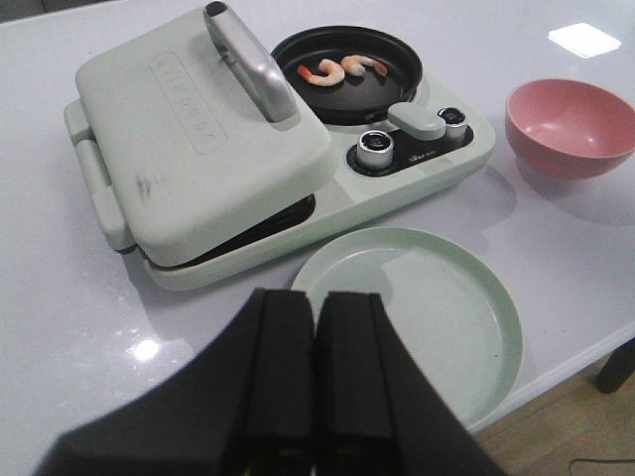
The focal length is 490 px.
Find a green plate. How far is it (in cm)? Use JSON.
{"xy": [450, 309], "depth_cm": 40.7}
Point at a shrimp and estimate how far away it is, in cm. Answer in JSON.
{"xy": [353, 63], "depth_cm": 54.5}
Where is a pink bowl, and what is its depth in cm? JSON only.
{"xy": [570, 128], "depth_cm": 55.9}
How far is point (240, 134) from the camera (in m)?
0.377
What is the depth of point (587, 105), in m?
0.556
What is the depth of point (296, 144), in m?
0.362
